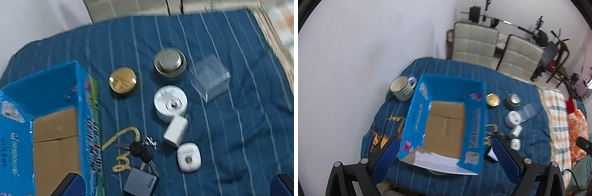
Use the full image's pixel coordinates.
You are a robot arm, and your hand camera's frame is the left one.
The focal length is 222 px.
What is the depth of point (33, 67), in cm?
58.7
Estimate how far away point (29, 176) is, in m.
0.475
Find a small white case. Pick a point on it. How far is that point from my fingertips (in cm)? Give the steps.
Where the fingertips would meet: pixel (178, 172), depth ~ 12.9 cm
Small white case: pixel (188, 156), depth ~ 44.5 cm
Ahead = object depth - fingertip depth = 44.5 - 12.9 = 31.6 cm
Right of the fingertips ~ 2.3 cm
Down from the fingertips ~ 5.6 cm
Distance = sqrt(ahead**2 + right**2 + down**2) = sqrt(31.6**2 + 2.3**2 + 5.6**2) = 32.2 cm
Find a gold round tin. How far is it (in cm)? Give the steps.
Location: (122, 80)
Edges: (110, 87), (136, 74)
Size in pixels = sqrt((136 - 110)**2 + (87 - 74)**2) = 29 px
Physical size ~ 7.1 cm
Distance from the camera = focal length * physical size / size in pixels = 222 * 7.1 / 29 = 54.4 cm
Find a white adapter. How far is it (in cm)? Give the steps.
Location: (175, 131)
Edges: (169, 144), (183, 116)
Size in pixels = sqrt((183 - 169)**2 + (144 - 116)**2) = 31 px
Physical size ~ 6.3 cm
Distance from the camera = focal length * physical size / size in pixels = 222 * 6.3 / 31 = 45.1 cm
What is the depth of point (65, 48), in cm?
59.6
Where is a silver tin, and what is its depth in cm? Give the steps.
Location: (169, 61)
Edges: (153, 62), (186, 62)
Size in pixels = 186 - 153 = 33 px
Physical size ~ 7.6 cm
Distance from the camera = focal length * physical size / size in pixels = 222 * 7.6 / 33 = 51.1 cm
